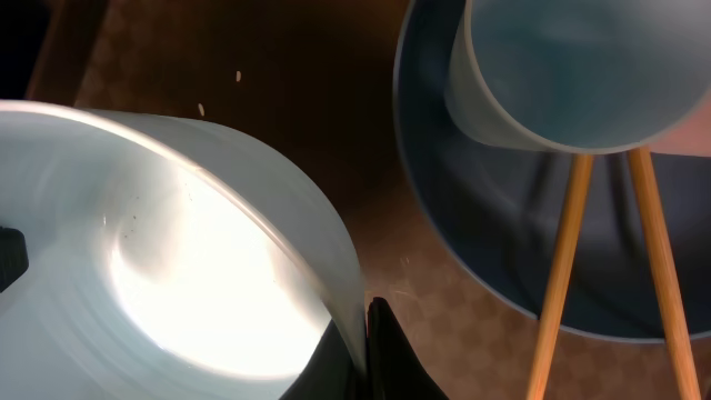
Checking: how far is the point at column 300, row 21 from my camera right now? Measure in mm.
192 millimetres
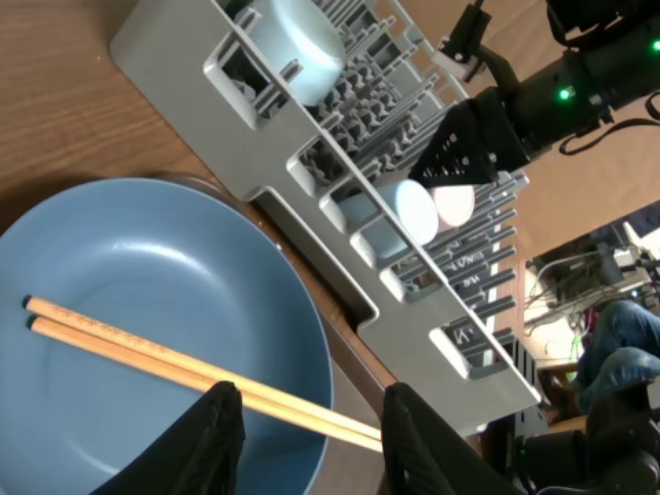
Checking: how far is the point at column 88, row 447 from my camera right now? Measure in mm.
214 millimetres
